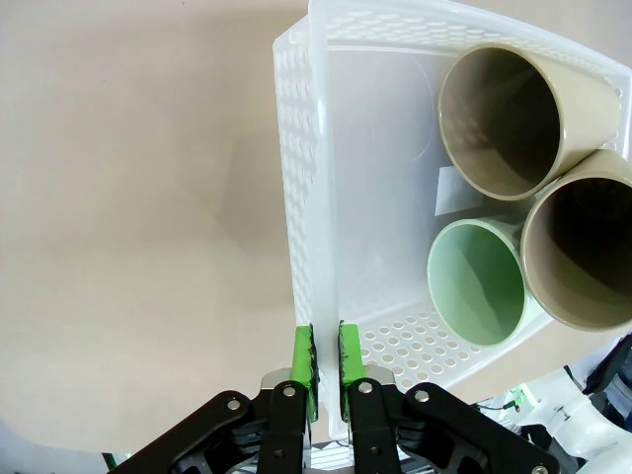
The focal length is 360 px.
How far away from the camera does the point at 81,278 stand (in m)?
0.23

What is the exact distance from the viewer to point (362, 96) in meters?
0.20

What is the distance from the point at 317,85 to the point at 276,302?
20.5cm

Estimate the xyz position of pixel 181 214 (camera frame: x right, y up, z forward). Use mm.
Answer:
(-92, 18, 232)

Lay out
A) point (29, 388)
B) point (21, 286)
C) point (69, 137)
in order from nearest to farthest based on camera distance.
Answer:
1. point (69, 137)
2. point (21, 286)
3. point (29, 388)

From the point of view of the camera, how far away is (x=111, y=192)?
0.21 meters

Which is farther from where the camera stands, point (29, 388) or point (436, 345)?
point (29, 388)

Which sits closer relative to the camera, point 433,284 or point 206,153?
point 206,153

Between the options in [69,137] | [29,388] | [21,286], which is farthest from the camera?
[29,388]

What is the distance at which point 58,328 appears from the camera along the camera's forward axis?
0.25m

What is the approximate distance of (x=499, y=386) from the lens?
42.8 cm

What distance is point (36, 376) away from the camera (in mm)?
265

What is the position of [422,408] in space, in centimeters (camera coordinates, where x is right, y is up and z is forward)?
(3.0, -4.7, 9.0)

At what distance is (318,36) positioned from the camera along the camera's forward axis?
95 mm

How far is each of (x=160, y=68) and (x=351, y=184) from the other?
0.457ft

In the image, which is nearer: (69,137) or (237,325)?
(69,137)

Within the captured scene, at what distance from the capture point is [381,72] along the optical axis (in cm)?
19.1

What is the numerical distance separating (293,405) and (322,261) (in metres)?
0.05

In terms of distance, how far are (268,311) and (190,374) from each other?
3.99 inches

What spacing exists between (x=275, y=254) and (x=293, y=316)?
2.40 inches

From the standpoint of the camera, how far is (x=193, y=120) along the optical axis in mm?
206

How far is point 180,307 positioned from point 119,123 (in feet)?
0.47

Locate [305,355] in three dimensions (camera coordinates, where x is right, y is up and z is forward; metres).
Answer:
(-0.004, -0.041, 0.124)
